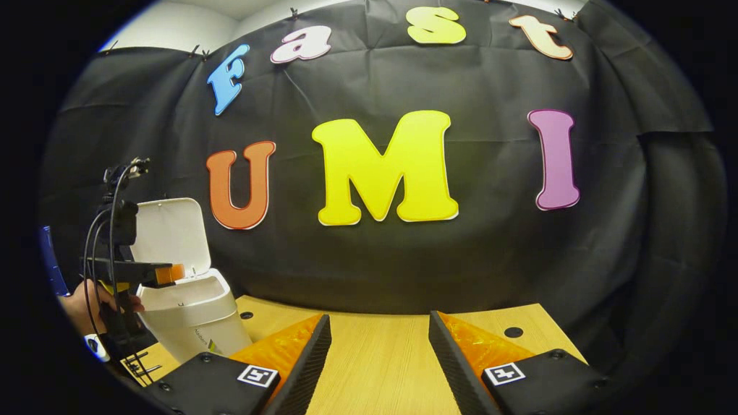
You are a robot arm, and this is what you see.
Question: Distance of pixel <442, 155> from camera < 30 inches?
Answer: yes

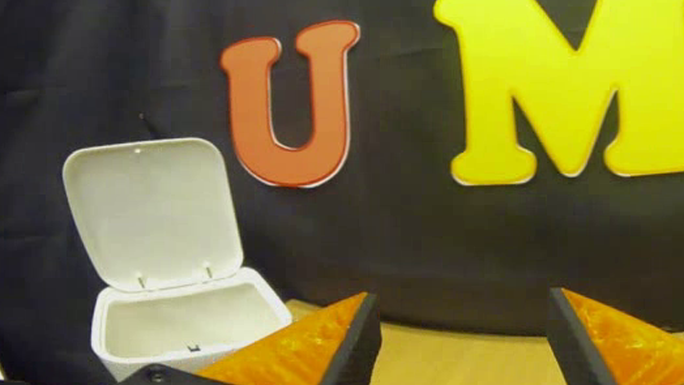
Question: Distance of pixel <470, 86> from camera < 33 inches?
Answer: yes

